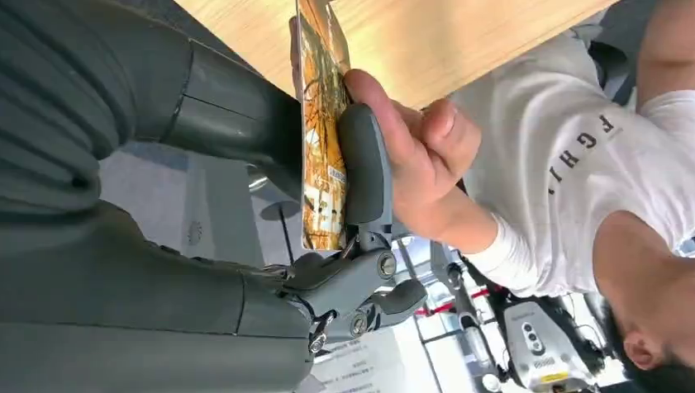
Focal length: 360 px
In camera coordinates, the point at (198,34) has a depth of 115.1 cm.
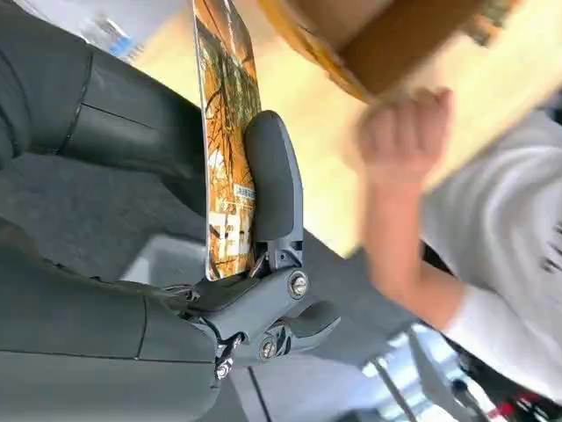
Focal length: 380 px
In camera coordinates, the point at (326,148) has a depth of 43.8 cm.
